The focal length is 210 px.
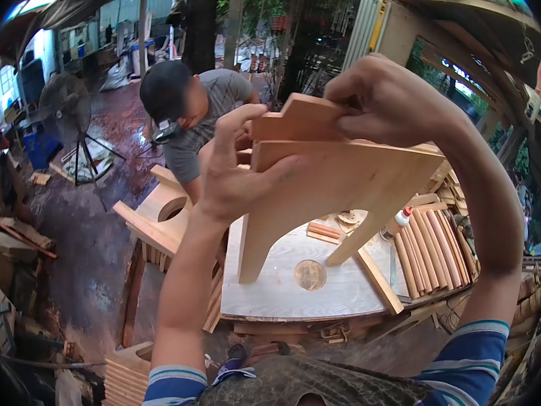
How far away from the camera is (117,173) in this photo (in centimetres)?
200.9

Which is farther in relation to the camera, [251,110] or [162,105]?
[162,105]

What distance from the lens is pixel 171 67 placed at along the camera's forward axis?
0.445m

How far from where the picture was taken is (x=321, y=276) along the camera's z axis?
68.2 centimetres

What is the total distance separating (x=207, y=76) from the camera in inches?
27.56

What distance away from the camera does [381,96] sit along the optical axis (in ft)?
0.418

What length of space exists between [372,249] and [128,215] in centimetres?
112.2

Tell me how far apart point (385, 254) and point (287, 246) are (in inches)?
17.25

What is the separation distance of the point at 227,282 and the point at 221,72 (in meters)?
0.791

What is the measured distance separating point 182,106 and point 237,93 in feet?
1.116

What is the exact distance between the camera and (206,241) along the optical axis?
23.9 centimetres

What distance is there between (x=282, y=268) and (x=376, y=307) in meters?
0.383

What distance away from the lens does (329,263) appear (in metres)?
0.695

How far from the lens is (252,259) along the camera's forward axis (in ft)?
1.562

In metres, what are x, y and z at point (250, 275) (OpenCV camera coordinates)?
(-0.057, 0.202, 0.558)

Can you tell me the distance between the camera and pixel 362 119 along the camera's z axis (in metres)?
0.158

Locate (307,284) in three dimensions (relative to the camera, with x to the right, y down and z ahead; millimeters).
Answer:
(121, 273, 650)

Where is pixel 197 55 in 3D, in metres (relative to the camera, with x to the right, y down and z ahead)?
(-0.767, -1.537, 1.672)

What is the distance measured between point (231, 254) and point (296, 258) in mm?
221
